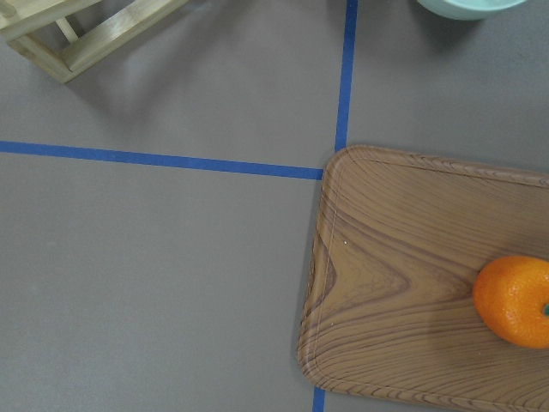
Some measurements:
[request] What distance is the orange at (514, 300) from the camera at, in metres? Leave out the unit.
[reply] 0.299
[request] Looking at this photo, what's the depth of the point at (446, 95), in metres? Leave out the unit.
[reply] 0.362
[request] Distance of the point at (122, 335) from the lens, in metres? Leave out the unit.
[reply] 0.350
